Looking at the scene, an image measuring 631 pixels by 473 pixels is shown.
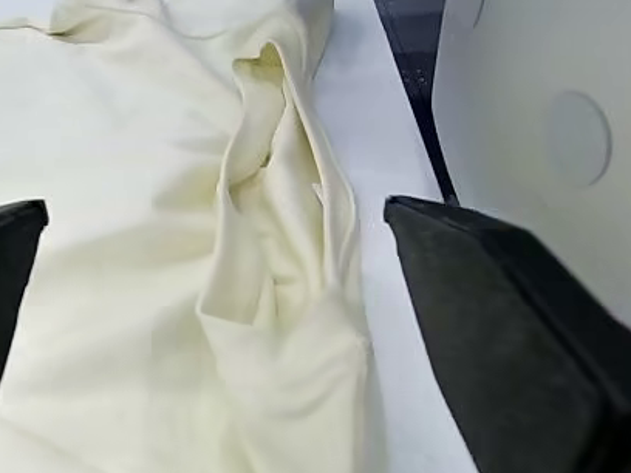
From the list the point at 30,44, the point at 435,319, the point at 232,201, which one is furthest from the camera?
the point at 30,44

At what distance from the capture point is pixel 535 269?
0.067 meters

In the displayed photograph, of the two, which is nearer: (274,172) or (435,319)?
(435,319)

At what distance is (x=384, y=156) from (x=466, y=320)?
18.3cm

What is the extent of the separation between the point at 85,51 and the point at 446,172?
0.246 m

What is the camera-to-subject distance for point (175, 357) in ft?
0.562

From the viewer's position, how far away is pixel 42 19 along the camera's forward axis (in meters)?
0.318

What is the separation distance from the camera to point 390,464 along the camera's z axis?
158mm

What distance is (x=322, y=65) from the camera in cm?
29.9

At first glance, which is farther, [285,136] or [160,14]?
[160,14]

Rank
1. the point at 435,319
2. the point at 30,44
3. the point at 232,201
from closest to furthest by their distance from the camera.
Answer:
the point at 435,319, the point at 232,201, the point at 30,44

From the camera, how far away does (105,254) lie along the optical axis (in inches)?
7.80

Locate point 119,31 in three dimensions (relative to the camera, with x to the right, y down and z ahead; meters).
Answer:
(-0.137, -0.145, 0.307)

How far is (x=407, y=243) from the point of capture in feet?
0.307

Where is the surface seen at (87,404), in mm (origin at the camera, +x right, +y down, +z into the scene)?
(-79, 58, 158)

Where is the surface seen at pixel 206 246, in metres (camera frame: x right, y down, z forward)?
(-0.048, 0.004, 0.203)

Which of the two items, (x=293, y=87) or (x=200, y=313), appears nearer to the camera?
(x=200, y=313)

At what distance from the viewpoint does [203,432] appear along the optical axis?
0.160 metres

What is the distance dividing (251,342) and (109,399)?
5.3 centimetres

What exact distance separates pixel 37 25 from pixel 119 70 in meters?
0.095

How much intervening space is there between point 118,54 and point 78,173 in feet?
0.367

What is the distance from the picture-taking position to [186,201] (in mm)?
219

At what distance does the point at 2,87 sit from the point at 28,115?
0.039 m
